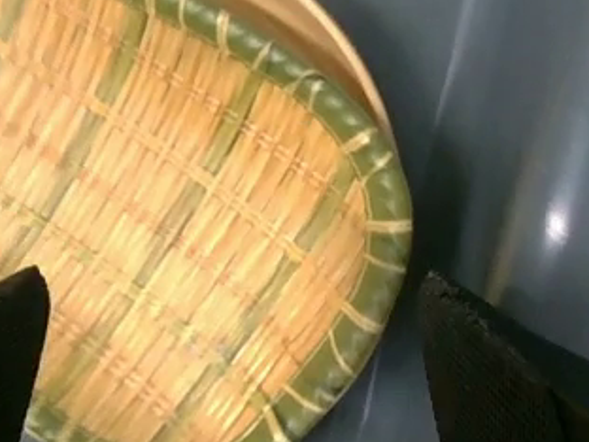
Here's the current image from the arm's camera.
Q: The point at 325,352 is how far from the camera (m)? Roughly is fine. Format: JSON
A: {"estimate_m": 0.24}
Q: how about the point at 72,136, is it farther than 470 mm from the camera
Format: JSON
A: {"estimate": false}
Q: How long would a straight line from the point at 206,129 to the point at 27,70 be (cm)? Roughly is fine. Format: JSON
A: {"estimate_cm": 7}
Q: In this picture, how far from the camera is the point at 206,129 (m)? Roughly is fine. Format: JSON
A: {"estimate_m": 0.24}
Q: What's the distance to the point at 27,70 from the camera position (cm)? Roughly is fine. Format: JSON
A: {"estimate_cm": 26}
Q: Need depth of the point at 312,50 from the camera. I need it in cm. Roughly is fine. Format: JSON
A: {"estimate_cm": 24}
